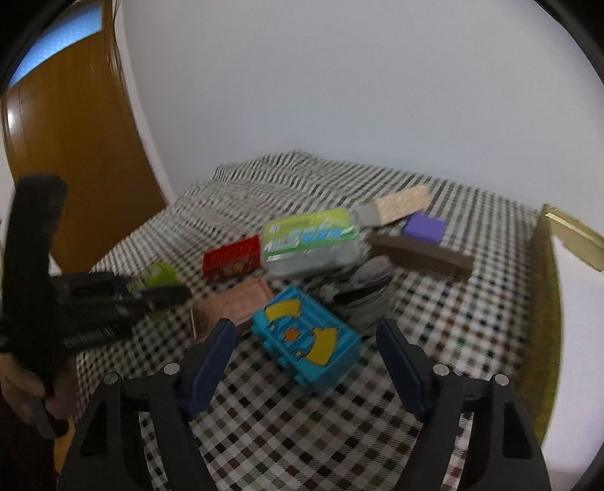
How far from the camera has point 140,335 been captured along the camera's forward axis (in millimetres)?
157

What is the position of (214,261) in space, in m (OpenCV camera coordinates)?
(-0.083, 0.004, 0.203)

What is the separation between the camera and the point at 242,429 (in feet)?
0.322

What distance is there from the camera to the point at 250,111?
0.475m

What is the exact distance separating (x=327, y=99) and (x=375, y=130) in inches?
4.33

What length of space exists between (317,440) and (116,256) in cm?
37.2

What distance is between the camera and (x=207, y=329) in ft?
0.517

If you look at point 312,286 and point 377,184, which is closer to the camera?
point 312,286

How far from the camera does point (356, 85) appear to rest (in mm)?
303

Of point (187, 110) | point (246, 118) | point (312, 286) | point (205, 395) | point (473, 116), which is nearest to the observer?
point (205, 395)

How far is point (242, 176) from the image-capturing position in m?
0.428

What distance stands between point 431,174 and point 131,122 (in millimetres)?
1126

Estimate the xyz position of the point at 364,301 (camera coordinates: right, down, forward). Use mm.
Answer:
(36, 27, 136)

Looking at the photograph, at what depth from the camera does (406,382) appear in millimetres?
70

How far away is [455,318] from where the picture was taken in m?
0.129

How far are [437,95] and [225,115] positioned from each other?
527 mm

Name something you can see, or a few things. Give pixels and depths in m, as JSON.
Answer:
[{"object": "brown bar", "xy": [419, 255], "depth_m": 0.160}]

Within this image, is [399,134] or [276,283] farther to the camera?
[399,134]
